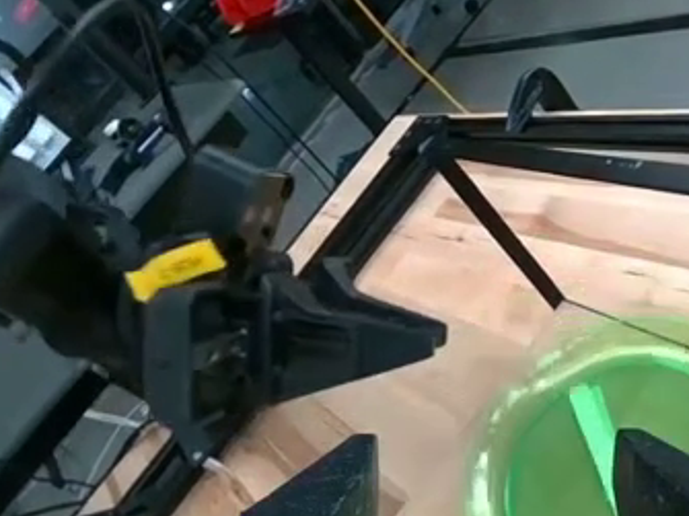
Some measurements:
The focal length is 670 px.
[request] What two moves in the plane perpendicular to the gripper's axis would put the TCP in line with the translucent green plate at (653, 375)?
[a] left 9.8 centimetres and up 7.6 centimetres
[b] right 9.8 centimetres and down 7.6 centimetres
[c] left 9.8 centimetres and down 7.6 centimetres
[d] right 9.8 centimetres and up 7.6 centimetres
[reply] b
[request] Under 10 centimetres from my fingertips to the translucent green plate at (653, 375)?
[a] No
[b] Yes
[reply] a
